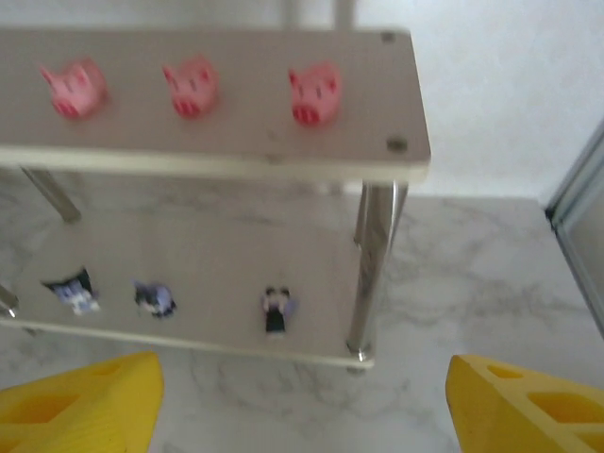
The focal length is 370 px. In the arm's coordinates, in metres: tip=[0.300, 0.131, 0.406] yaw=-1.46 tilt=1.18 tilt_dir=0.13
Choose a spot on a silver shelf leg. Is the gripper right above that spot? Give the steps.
Silver shelf leg: pixel (373, 265)
Where the gripper would land: below the picture
Gap right in the picture ≈ 0.048 m
Gap up in the picture ≈ 0.147 m
Picture right, in the arm's axes = (cos(yaw), sin(yaw)) = (cos(-1.46), sin(-1.46)) = (0.111, -0.994)
Picture up, in the arm's axes = (-sin(yaw), cos(yaw)) = (0.994, 0.111)
Move = gap right × picture right + gap up × picture up = 0.048 × (0.111, -0.994) + 0.147 × (0.994, 0.111) = (0.151, -0.031) m
Goal = tip + move = (0.300, 0.131) + (0.151, -0.031) = (0.451, 0.100) m
Distance to move = √(0.151² + (-0.031)²) = 0.154 m
Lined up (within 0.02 m)? 0.154 ≥ 0.02, so no
